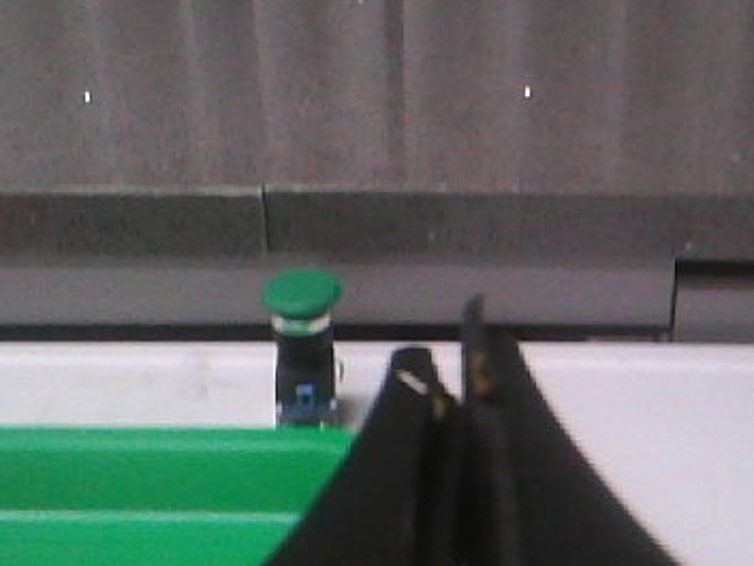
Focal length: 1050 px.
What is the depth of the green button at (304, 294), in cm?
50.5
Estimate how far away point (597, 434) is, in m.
0.52
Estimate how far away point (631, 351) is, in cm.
59.4
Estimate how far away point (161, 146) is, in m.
0.62
